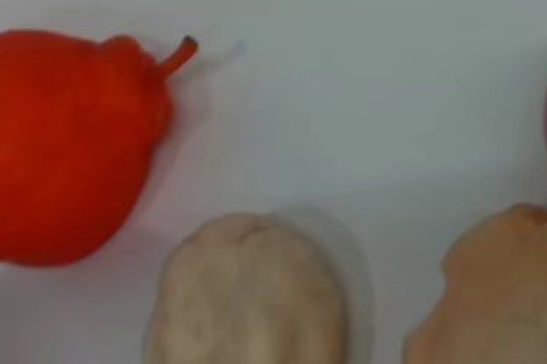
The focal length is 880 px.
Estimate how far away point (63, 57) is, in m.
0.29
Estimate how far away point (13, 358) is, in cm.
31.4
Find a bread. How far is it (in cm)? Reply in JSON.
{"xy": [249, 326], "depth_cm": 22.2}
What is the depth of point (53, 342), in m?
0.31
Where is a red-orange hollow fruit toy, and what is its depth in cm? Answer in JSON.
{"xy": [45, 123], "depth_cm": 27.8}
